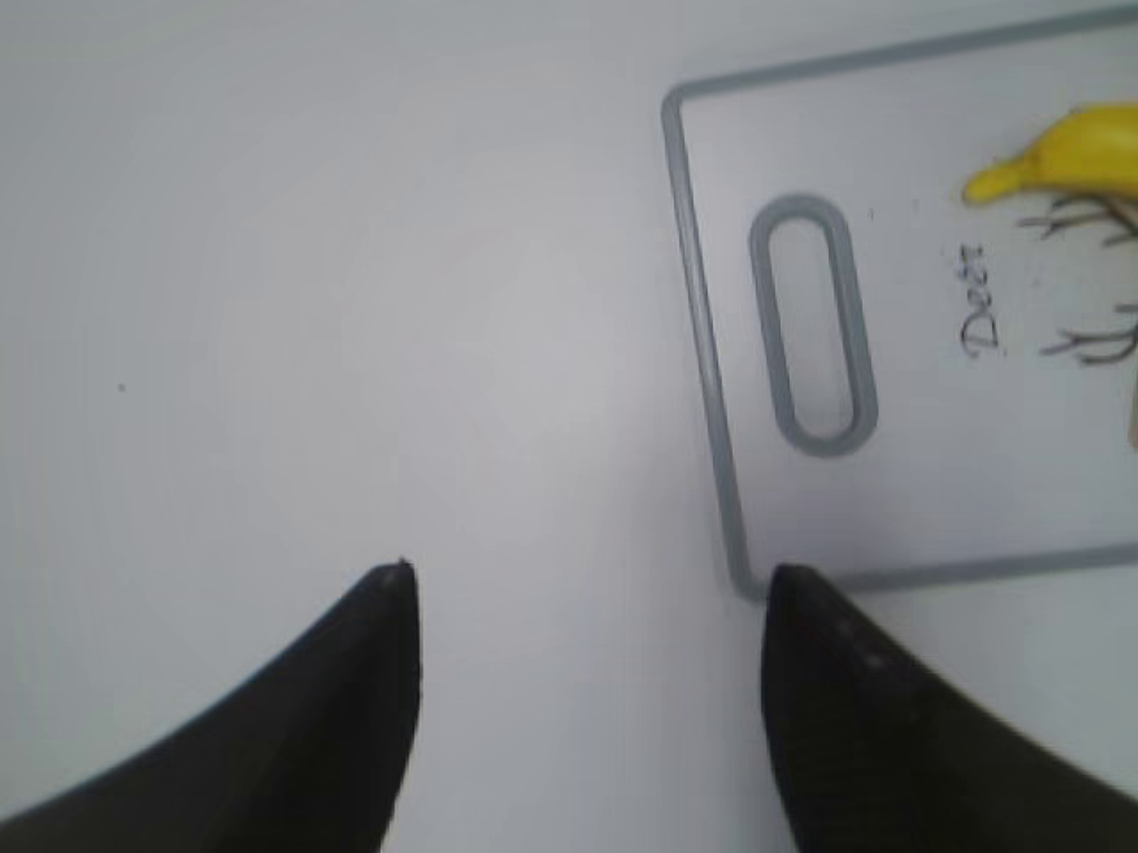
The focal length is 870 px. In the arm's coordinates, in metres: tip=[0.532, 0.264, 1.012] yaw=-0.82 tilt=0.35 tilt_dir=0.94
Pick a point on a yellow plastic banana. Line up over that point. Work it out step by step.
Yellow plastic banana: at (1078, 155)
Going straight down, the gripper lands at: (620, 472)
Gap right in the picture ~ 0.167 m
Gap up in the picture ~ 0.122 m
Picture right, in the arm's axes = (cos(yaw), sin(yaw)) = (cos(-0.82), sin(-0.82)) = (0.682, -0.731)
Picture up, in the arm's axes = (-sin(yaw), cos(yaw)) = (0.731, 0.682)
Move = gap right * picture right + gap up * picture up = 0.167 * (0.682, -0.731) + 0.122 * (0.731, 0.682) = (0.203, -0.039) m
Target = tip + move = (0.532, 0.264) + (0.203, -0.039) = (0.735, 0.225) m
Distance to move = sqrt(0.203**2 + (-0.039)**2) = 0.207 m
Lined up to begin with (within 0.02 m)? 0.207 >= 0.02, so no
